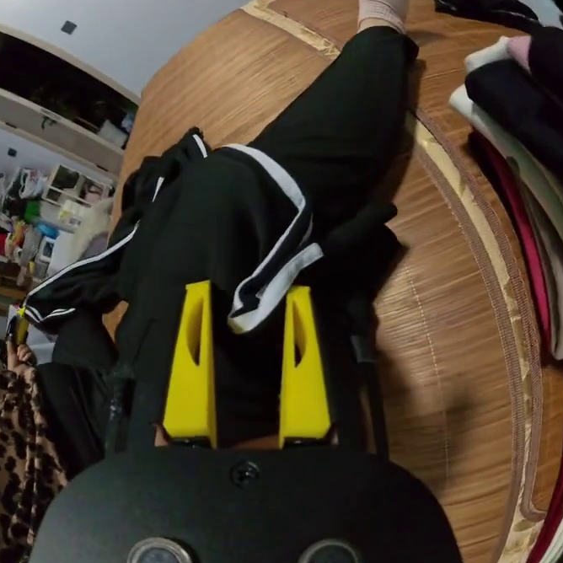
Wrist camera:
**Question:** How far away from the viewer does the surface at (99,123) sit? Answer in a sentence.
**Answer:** The image puts the surface at (99,123) at a depth of 2.81 m.

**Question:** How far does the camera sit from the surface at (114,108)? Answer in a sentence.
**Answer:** In this image, the depth of the surface at (114,108) is roughly 2.77 m.

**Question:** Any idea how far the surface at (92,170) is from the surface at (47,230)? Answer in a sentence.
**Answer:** The segment joining the surface at (92,170) and the surface at (47,230) has a length of 1.04 m.

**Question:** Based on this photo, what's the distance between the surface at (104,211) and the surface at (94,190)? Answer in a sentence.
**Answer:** The surface at (94,190) lies at a distance from the surface at (104,211) of about 2.22 m.

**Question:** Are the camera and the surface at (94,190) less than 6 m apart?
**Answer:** Yep.

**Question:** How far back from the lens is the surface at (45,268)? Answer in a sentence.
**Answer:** The camera is separated from the surface at (45,268) by 2.13 m.

